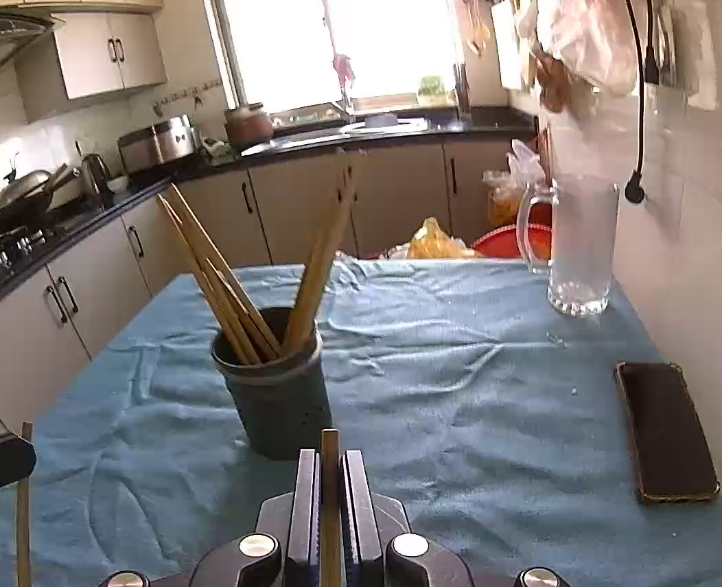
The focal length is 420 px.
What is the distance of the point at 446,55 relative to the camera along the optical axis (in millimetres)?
1782

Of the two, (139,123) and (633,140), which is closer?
(633,140)

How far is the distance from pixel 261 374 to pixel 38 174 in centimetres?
142.0

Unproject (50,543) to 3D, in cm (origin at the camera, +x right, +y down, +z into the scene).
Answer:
(-26.4, 20.5, 23.8)

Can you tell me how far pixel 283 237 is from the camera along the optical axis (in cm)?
168.2

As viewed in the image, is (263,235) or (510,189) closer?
(510,189)

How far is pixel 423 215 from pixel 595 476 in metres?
1.346

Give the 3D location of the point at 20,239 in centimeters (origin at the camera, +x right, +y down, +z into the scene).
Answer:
(-107.6, -22.2, 102.6)

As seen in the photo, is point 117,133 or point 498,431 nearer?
point 498,431

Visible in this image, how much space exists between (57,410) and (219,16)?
7.141 ft

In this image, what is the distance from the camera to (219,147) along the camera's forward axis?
1917 millimetres

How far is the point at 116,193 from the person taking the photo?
5.122ft

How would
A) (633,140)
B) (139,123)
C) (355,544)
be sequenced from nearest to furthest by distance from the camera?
1. (355,544)
2. (633,140)
3. (139,123)

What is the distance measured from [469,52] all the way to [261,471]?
187.8 centimetres

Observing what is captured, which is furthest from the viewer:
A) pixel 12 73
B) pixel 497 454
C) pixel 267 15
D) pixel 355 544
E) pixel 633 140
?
pixel 267 15

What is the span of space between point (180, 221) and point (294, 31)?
6.598 ft

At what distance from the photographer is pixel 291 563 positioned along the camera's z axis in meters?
0.067

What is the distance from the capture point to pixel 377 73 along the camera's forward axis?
1.891m

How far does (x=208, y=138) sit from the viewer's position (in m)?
2.043

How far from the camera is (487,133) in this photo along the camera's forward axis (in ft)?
4.411

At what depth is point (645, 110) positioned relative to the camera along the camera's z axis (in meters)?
0.518

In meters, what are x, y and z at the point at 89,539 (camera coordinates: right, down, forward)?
(-0.221, 0.196, 0.247)

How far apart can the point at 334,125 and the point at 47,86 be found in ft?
4.313
